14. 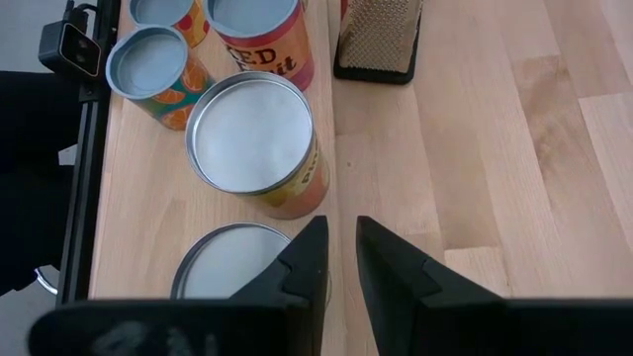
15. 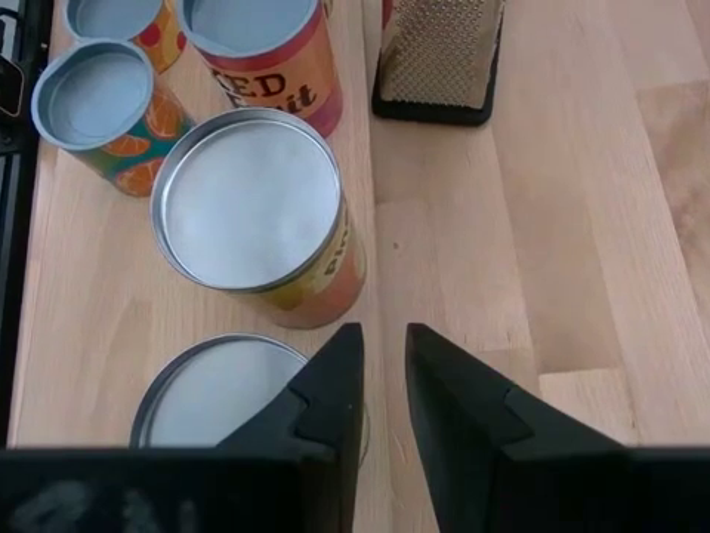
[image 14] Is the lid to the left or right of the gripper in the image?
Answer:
left
